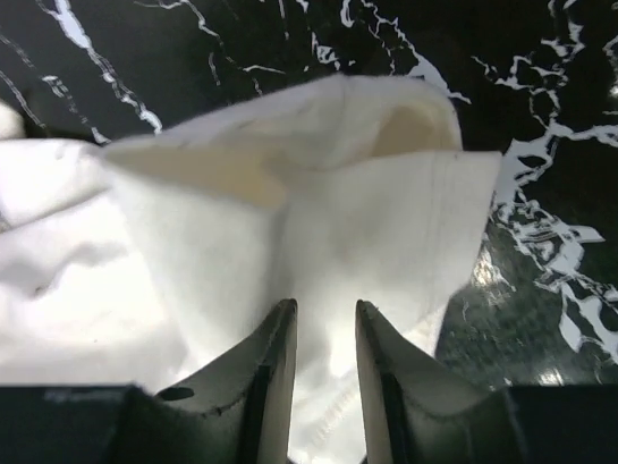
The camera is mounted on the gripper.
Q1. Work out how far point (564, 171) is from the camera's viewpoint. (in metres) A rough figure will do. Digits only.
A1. 0.14

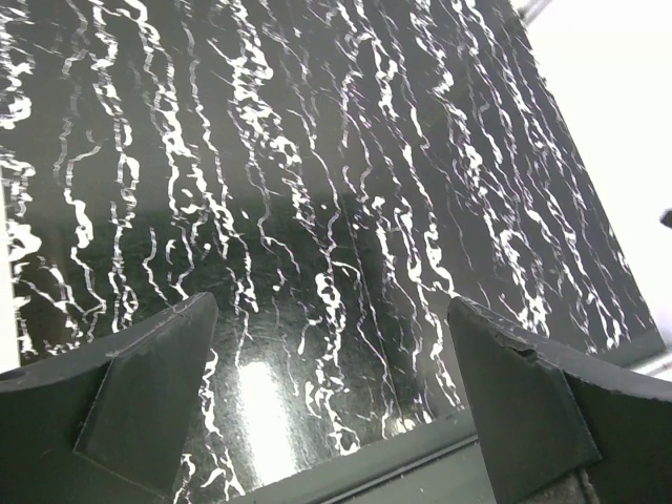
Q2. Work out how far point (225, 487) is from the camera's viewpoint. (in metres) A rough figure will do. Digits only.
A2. 0.39

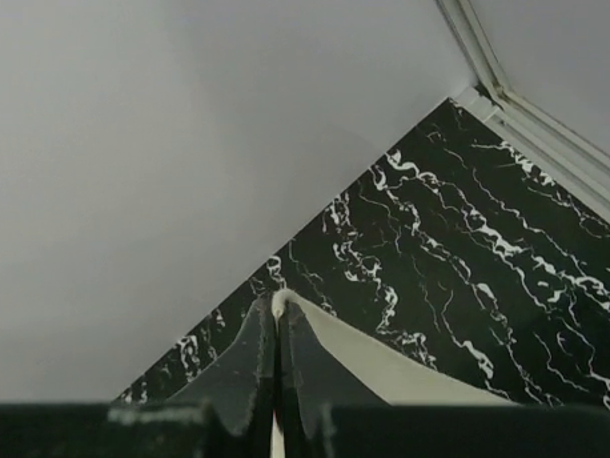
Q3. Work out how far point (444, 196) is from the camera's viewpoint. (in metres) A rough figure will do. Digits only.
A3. 0.73

